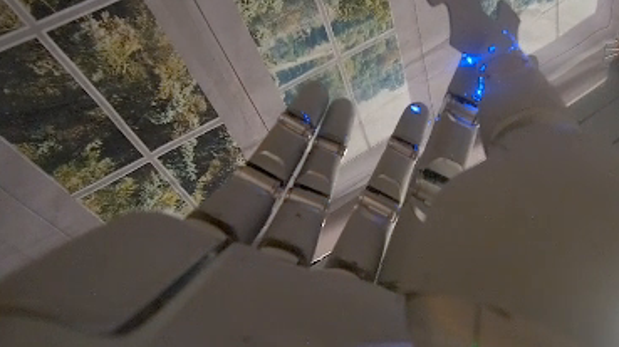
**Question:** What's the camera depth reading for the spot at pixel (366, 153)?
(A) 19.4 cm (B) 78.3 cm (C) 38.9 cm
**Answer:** B

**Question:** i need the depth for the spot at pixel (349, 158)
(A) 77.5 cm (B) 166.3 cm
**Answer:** A

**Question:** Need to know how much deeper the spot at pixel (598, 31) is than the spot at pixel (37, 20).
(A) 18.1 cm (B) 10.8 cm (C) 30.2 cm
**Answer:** C

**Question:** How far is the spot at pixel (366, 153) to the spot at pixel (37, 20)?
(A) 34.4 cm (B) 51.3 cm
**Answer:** B

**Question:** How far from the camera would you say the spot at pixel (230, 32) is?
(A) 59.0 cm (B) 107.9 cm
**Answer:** A

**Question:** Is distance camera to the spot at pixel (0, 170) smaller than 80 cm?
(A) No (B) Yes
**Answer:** B

